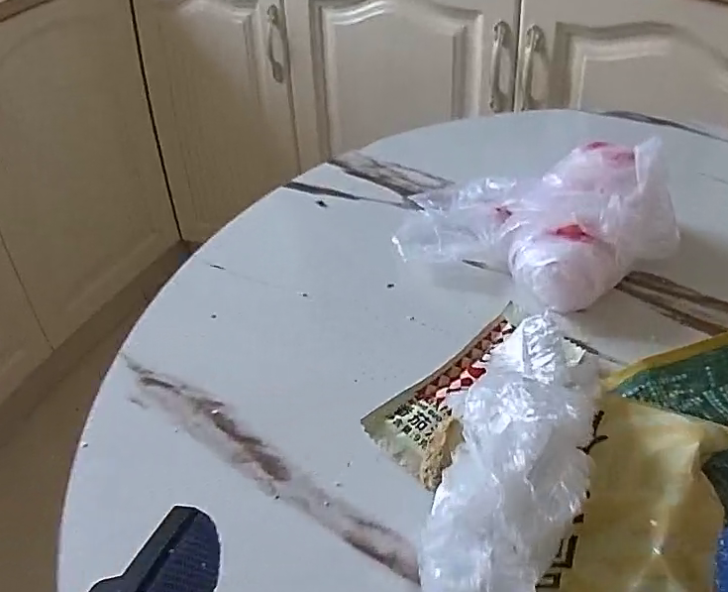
Please report the distance between the lens and the spot at pixel (639, 567).
a. 2.7 cm b. 9.3 cm c. 17.0 cm d. 5.0 cm
Answer: c. 17.0 cm
hey which is further back, the spot at pixel (408, 159) or the spot at pixel (674, 111)
a. the spot at pixel (674, 111) b. the spot at pixel (408, 159)
Answer: a. the spot at pixel (674, 111)
If you stretched a string from the spot at pixel (279, 26) straight to the spot at pixel (639, 567), how long would it be?
a. 216.2 cm b. 154.4 cm c. 110.3 cm d. 302.7 cm
Answer: c. 110.3 cm
Identify whichever of the spot at pixel (324, 201) and the spot at pixel (652, 195) lies farther from the camera.
a. the spot at pixel (652, 195) b. the spot at pixel (324, 201)
Answer: b. the spot at pixel (324, 201)
What depth does the camera see the spot at pixel (279, 26) at?
a. 177.1 cm b. 289.3 cm c. 108.4 cm
Answer: c. 108.4 cm
What's the spatial distance between the spot at pixel (324, 201) and the spot at pixel (583, 569)?
a. 97.2 cm b. 29.6 cm c. 16.3 cm d. 53.6 cm
Answer: b. 29.6 cm
What is the direct line distance between the spot at pixel (674, 111) and the spot at pixel (652, 195)?
a. 127.7 cm b. 59.1 cm
Answer: b. 59.1 cm
What's the camera's distance to the spot at pixel (583, 569)?
a. 8.1 cm b. 17.8 cm
Answer: b. 17.8 cm
